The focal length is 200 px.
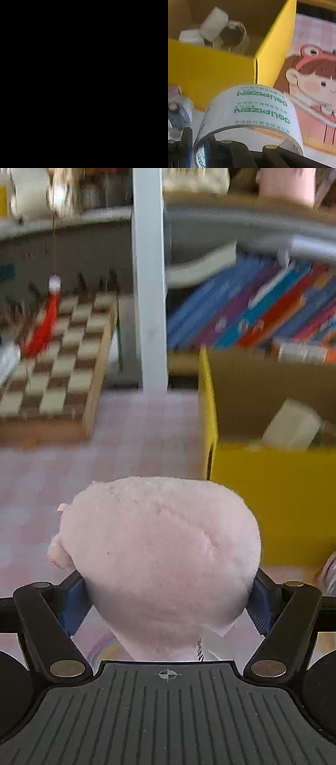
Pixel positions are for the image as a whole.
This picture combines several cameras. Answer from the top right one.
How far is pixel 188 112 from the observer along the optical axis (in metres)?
0.254

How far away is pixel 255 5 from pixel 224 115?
30.3 centimetres

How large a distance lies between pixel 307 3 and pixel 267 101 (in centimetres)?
44.9

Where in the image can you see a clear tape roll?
[252,118]

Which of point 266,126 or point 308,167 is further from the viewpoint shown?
point 266,126

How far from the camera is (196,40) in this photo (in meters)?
0.370

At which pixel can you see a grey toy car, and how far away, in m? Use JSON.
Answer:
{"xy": [173, 111], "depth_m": 0.239}

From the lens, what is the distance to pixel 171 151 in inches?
3.51

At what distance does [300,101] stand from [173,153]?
0.804 feet

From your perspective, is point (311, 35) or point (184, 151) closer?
point (184, 151)

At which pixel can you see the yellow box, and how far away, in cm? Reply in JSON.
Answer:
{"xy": [192, 63], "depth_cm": 22.4}

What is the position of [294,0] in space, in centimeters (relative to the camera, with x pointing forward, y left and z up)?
(32.4, -7.9, 13.8)

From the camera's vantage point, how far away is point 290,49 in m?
0.396

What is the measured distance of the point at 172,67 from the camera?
246 millimetres

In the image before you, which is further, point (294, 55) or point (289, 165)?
point (294, 55)

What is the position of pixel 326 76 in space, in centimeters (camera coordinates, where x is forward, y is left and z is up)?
(34.6, -13.2, 1.2)

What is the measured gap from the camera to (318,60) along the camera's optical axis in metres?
0.376

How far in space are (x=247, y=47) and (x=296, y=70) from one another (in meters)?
0.103

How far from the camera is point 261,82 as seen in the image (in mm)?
233

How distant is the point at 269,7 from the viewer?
363 mm
